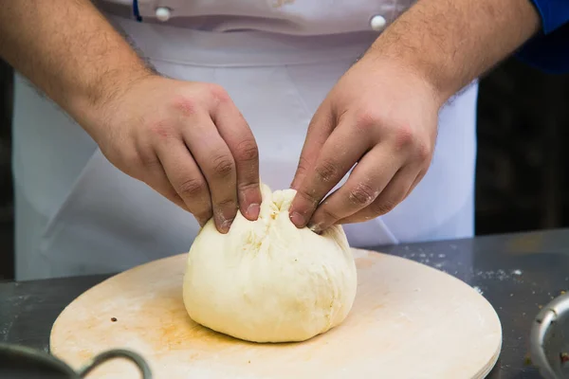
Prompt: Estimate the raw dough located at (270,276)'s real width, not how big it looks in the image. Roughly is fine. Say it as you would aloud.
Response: Sixteen centimetres.

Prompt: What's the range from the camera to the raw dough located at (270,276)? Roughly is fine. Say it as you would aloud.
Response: Ninety-eight centimetres.

